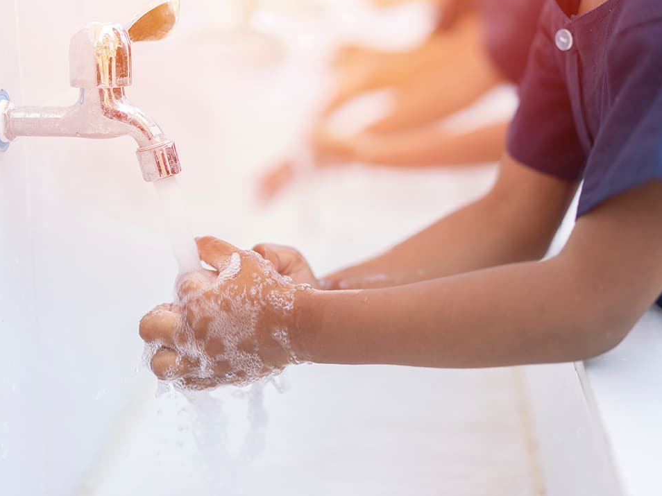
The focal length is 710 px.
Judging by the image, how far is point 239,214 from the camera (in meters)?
1.34

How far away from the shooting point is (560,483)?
0.70 m

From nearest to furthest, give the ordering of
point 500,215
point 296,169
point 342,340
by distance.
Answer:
point 342,340, point 500,215, point 296,169

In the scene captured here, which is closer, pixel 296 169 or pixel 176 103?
pixel 176 103

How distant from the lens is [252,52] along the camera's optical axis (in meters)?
1.39

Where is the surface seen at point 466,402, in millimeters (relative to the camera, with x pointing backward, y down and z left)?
(-971, 211, -185)

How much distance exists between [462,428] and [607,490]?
0.43 meters

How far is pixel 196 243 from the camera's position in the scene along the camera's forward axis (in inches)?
26.4

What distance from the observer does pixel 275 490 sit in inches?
31.8

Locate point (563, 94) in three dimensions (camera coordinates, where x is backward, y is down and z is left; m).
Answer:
(-0.77, -0.17, -0.25)

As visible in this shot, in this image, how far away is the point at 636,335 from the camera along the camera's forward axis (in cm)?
63

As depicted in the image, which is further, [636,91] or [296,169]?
[296,169]

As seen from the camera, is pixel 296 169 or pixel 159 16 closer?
pixel 159 16

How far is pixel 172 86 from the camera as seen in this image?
3.19 feet

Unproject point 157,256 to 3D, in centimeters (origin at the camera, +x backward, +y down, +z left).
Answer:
(-93, 1, 23)

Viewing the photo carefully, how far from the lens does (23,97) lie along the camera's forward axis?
0.61 metres

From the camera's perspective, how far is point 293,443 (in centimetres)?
89

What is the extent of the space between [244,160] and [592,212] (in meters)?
0.97

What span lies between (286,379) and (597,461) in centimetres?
52

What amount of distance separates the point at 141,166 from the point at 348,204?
1082 millimetres

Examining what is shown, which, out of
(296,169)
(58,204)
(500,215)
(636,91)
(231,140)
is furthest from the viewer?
(296,169)

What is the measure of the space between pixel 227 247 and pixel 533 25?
106 centimetres

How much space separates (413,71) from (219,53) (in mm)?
762
